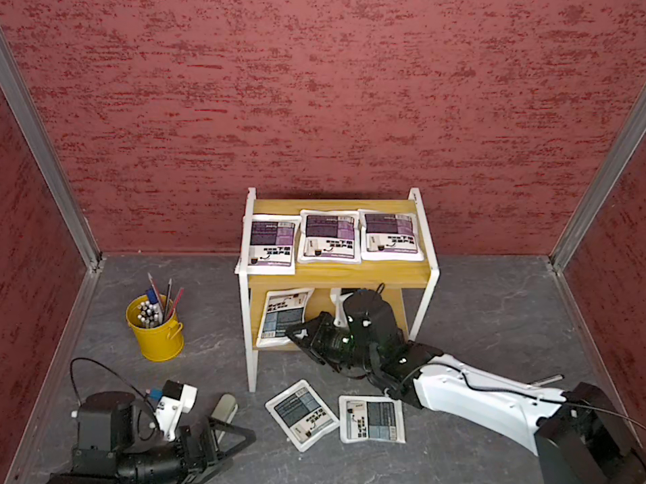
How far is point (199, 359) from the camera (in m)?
1.044
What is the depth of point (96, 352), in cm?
105.4
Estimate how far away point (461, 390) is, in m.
0.583
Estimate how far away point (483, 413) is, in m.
0.564
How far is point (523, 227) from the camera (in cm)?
120.5
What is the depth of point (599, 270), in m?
1.123
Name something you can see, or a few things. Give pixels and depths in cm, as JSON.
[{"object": "yellow pen bucket", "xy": [165, 341], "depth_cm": 99.7}, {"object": "pens in bucket", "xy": [150, 312], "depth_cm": 90.2}]
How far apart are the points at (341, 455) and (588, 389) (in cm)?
50.3
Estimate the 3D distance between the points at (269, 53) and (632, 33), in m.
0.639
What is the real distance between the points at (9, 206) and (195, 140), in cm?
38.0
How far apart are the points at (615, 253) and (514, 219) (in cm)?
23.0
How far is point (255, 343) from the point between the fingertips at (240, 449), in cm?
21.0
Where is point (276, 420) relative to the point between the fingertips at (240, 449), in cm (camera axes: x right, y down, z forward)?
3.6, 1.6, 24.6
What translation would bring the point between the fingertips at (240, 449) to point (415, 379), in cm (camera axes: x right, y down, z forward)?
23.6, -11.3, -7.0
